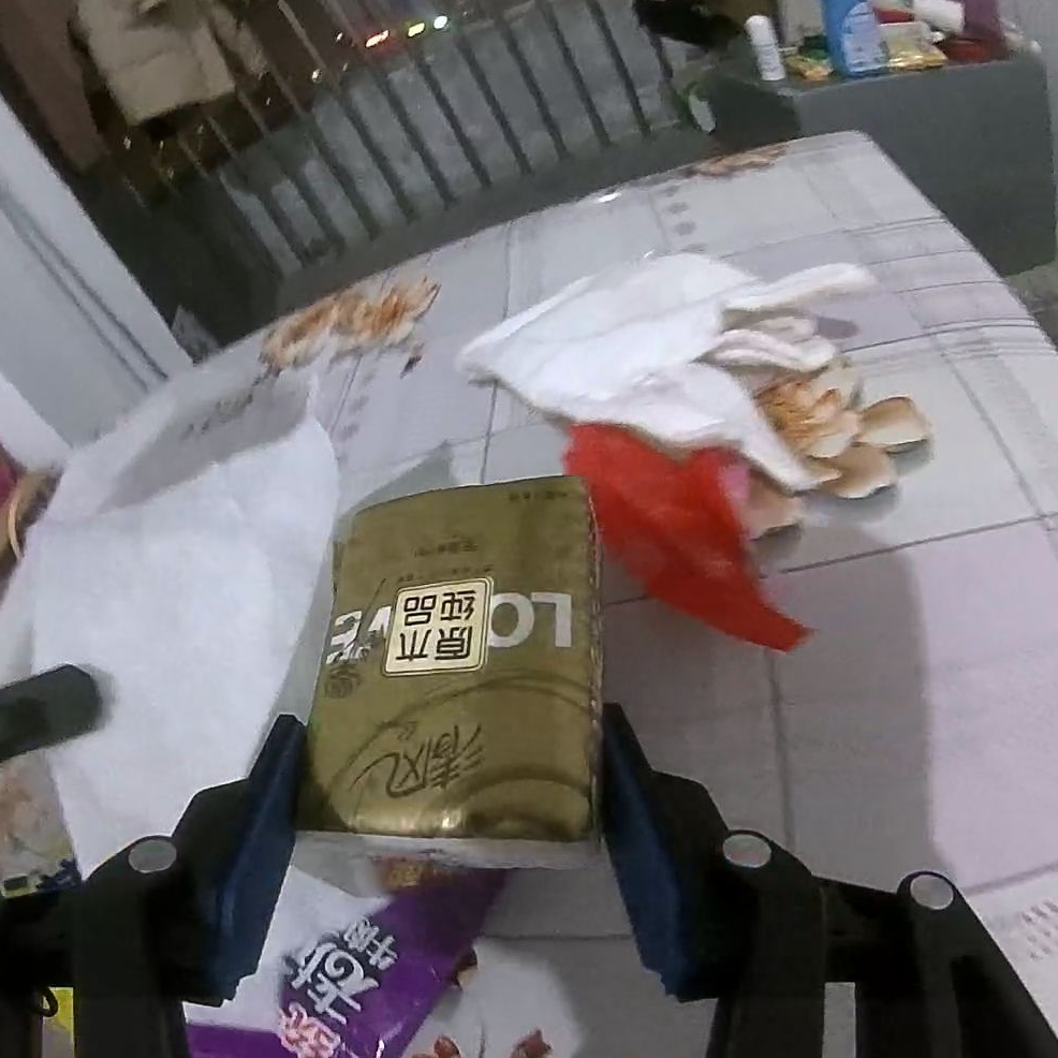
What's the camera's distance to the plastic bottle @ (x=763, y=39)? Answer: 25.0 in
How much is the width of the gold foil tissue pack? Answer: 2.0 in
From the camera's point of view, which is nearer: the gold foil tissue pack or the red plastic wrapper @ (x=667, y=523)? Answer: the gold foil tissue pack
